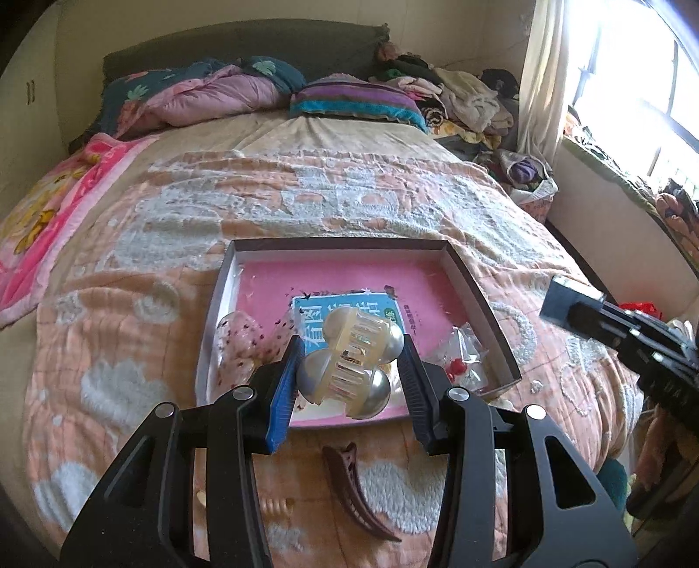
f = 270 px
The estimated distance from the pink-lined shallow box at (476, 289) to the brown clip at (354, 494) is 26.6 centimeters.
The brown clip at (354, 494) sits 15.8 centimeters from the camera.
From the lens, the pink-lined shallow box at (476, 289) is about 31.0 centimeters away.
